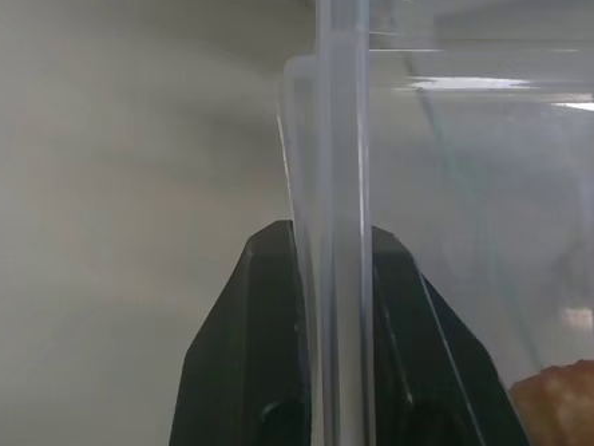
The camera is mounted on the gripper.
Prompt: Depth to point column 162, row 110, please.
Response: Close to 165 mm.

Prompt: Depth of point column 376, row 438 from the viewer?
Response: That's 69 mm.

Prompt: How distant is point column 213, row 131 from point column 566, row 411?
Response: Just about 120 mm.

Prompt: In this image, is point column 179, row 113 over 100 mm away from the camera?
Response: yes

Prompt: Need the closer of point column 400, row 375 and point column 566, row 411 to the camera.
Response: Point column 400, row 375, it seems.

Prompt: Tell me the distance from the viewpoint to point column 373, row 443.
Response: It's about 70 mm away.

